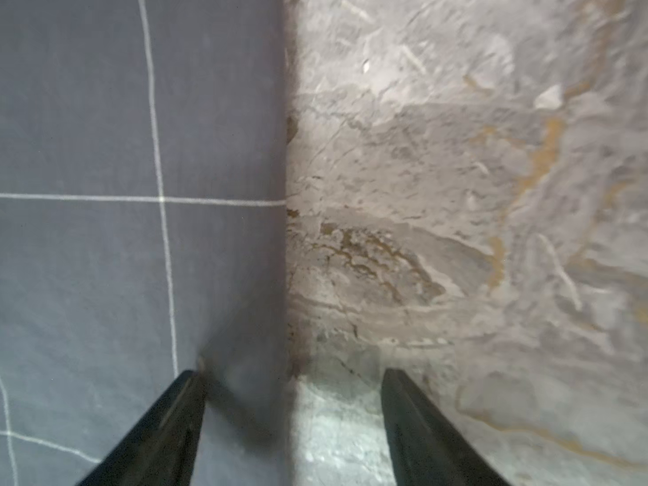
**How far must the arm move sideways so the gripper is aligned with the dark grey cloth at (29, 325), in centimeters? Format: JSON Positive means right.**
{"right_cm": -10.3}

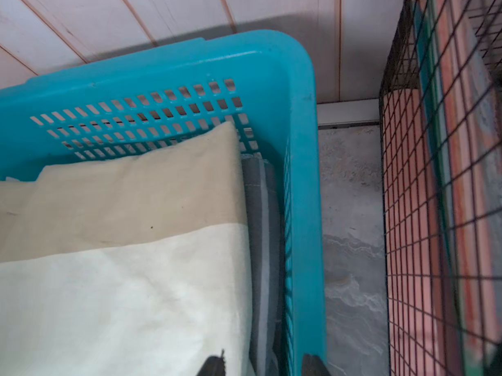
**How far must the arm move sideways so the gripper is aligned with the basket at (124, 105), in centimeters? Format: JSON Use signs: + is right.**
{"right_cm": -10.2}

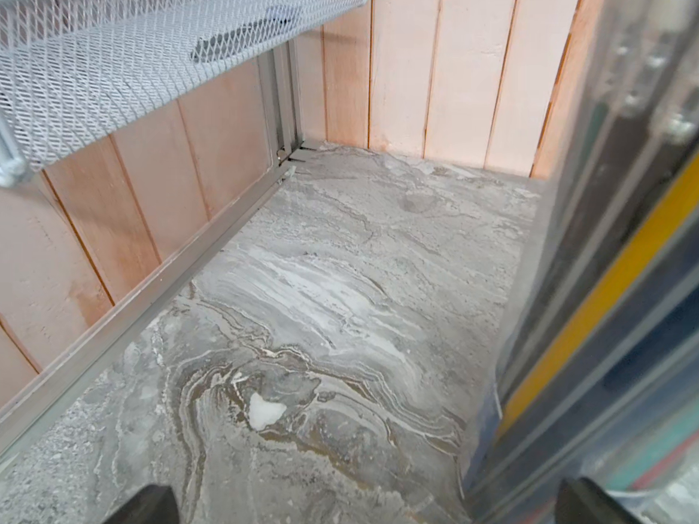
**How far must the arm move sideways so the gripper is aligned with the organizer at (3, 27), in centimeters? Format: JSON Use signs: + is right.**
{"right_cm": -10.1}

